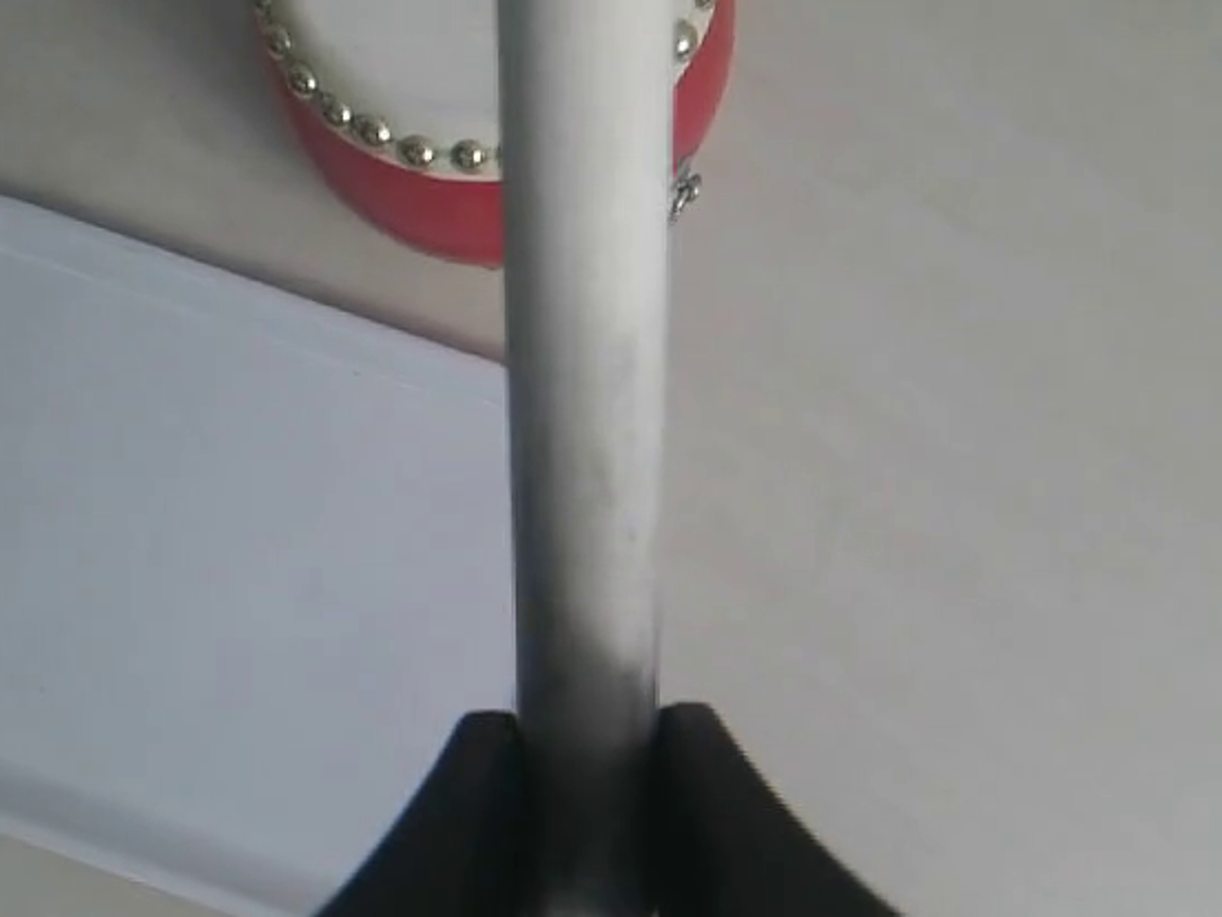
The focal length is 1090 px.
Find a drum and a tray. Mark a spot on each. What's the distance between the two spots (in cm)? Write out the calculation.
Drum: pixel (386, 78), depth ≈ 27.4 cm
Tray: pixel (189, 554), depth ≈ 37.0 cm
Difference across the image ≈ 15.0 cm
Depth difference = 37.0 − 27.4 = 9.6 cm
Total distance = √(difference across the image² + depth difference²) = √(15.0² + 9.6²) = 17.8 cm
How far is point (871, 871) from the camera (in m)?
0.361
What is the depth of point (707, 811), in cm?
9.2
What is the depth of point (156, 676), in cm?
36.7
